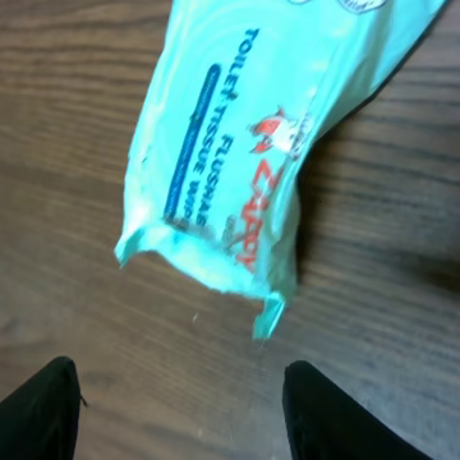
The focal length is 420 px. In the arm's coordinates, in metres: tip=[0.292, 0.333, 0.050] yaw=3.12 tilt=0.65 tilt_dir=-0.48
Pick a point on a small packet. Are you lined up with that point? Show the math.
Small packet: pixel (272, 64)
Going straight down, the gripper lands at: (263, 321)
Gap right in the picture ≈ 0.005 m
Gap up in the picture ≈ 0.074 m
Picture right, in the arm's axes = (cos(yaw), sin(yaw)) = (cos(3.12), sin(3.12)) = (-1.000, 0.022)
Picture up, in the arm's axes = (-sin(yaw), cos(yaw)) = (-0.022, -1.000)
Move = gap right × picture right + gap up × picture up = 0.005 × (-1.000, 0.022) + 0.074 × (-0.022, -1.000) = (-0.007, -0.074) m
Goal = tip + move = (0.292, 0.333) + (-0.007, -0.074) = (0.285, 0.259) m
Length of the move = √((-0.007)² + (-0.074)²) = 0.074 m
Lined up (within 0.02 m)? 0.074 ≥ 0.02, so no
